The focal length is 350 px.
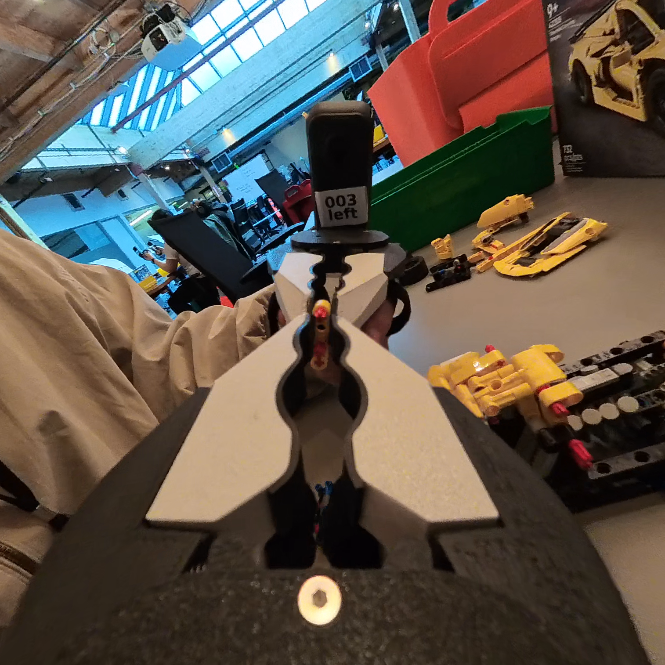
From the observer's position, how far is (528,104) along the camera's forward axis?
0.696 metres

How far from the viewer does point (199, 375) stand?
402 mm

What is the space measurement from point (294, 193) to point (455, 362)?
10.836ft

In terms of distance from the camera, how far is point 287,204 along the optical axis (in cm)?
321.1

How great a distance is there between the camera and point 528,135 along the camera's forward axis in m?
0.521

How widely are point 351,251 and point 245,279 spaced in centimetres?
102.7

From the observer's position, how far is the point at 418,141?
0.836m

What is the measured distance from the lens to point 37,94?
4353mm

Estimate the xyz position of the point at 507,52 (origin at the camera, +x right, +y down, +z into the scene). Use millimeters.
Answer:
(306, -490, 666)

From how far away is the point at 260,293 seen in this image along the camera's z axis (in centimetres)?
39.2

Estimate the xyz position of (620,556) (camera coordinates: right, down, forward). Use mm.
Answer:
(125, 98, 150)

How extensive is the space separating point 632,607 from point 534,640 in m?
0.148

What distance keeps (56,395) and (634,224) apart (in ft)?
1.905

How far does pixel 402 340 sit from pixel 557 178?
398 mm

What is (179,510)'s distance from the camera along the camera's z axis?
63 millimetres

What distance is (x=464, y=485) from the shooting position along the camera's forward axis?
6.8 cm

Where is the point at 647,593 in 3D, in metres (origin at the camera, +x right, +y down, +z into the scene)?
(0.125, 0.104, 0.137)

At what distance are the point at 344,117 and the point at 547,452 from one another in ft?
0.745
